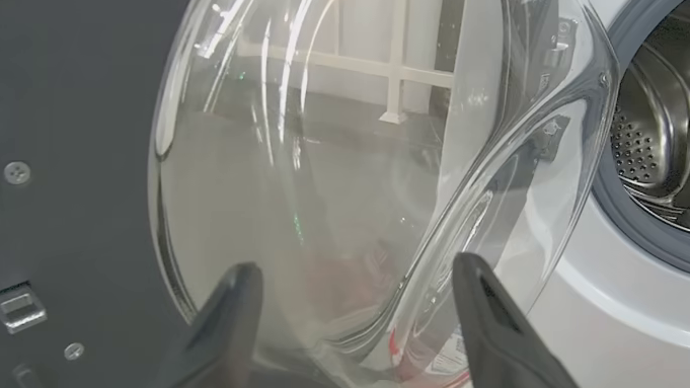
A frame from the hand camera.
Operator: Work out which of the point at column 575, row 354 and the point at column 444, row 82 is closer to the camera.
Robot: The point at column 444, row 82
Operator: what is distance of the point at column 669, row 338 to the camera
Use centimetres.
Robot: 50.9 cm
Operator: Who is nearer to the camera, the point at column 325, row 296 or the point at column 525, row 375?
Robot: The point at column 525, row 375
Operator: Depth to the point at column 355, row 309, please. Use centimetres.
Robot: 22.7 cm
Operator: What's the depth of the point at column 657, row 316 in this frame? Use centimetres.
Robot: 52.1 cm
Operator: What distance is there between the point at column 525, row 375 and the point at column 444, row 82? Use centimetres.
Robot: 18.8 cm
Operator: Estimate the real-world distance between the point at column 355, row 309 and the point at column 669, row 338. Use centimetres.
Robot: 45.4 cm
